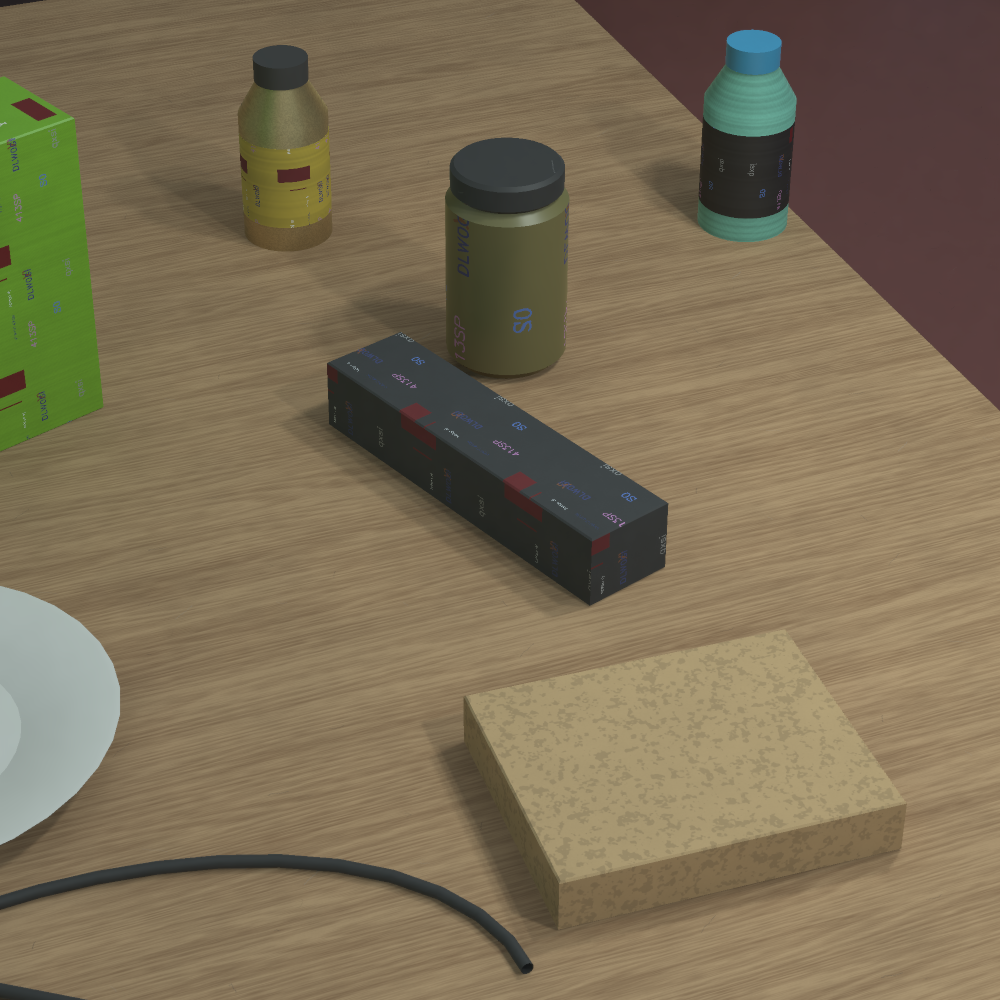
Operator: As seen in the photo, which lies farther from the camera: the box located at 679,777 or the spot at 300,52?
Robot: the spot at 300,52
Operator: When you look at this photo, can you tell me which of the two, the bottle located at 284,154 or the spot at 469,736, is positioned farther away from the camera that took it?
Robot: the bottle located at 284,154
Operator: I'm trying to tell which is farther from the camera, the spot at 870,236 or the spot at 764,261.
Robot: the spot at 870,236
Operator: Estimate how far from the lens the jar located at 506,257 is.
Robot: around 1.27 metres
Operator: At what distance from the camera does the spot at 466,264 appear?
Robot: around 1.28 metres
